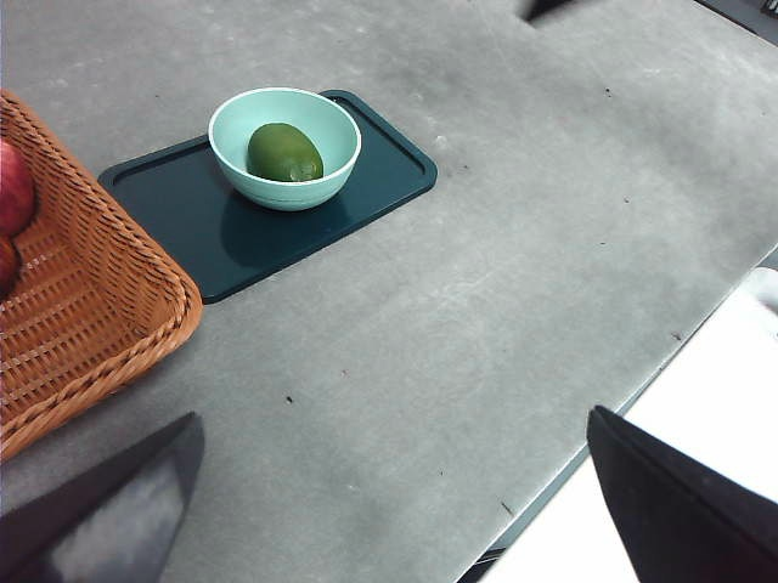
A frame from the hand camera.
**Question:** Which side should I shove the wicker basket at <101, 304> from, right or left, so it slides out of the frame across the more distant side edge? Return JSON.
**Answer:** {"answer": "left"}

**Question:** Is the part of the dark tray at <231, 242> lost if only the right half of the frame is kept? Return JSON.
**Answer:** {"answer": "yes"}

